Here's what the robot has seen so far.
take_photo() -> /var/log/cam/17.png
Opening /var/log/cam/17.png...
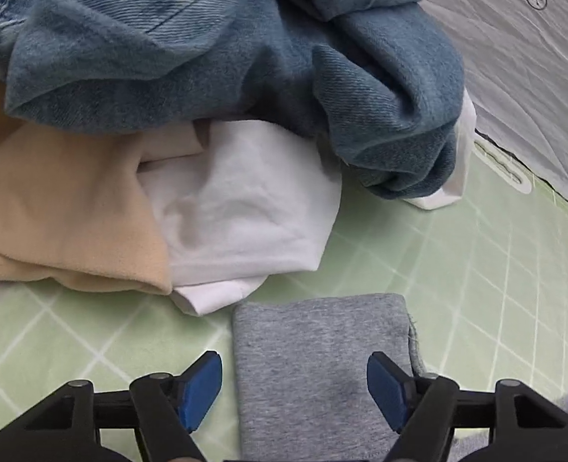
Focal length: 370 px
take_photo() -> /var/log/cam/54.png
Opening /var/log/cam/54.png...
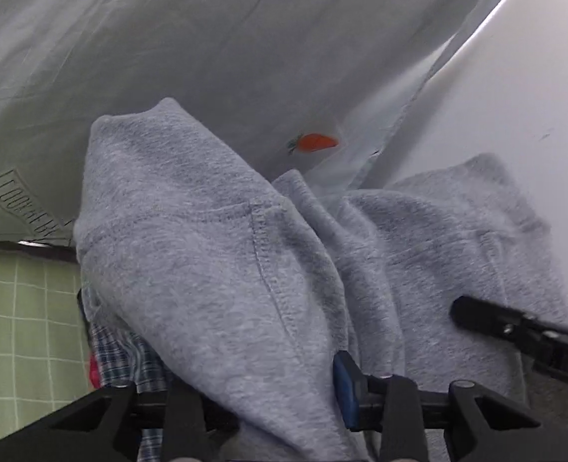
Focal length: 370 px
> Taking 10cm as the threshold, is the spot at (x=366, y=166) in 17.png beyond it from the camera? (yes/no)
yes
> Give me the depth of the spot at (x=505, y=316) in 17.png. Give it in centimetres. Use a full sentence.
As far as I can tell, the spot at (x=505, y=316) in 17.png is 23.0cm from the camera.
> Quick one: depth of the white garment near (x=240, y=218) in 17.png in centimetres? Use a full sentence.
The camera is separated from the white garment near (x=240, y=218) in 17.png by 16.6cm.
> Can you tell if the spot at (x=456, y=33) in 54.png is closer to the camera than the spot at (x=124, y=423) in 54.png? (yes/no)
no
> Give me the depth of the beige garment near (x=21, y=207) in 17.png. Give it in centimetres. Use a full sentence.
The beige garment near (x=21, y=207) in 17.png appears at a camera distance of 15.0cm.
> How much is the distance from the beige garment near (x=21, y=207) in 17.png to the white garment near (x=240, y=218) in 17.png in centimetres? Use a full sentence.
The white garment near (x=240, y=218) in 17.png lies at a distance from the beige garment near (x=21, y=207) in 17.png of about 11.2cm.
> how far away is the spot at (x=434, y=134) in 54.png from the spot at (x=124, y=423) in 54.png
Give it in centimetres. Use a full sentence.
In the real scene, the spot at (x=124, y=423) in 54.png and the spot at (x=434, y=134) in 54.png are separated by 41.5cm, point to point.
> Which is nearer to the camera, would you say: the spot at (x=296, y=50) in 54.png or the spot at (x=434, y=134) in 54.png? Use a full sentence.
Checking the spot at (x=296, y=50) in 54.png against the spot at (x=434, y=134) in 54.png, the one with less depth is the spot at (x=296, y=50) in 54.png.
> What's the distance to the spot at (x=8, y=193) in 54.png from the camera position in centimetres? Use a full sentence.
Along the camera's viewing axis, the spot at (x=8, y=193) in 54.png is 29.1cm out.
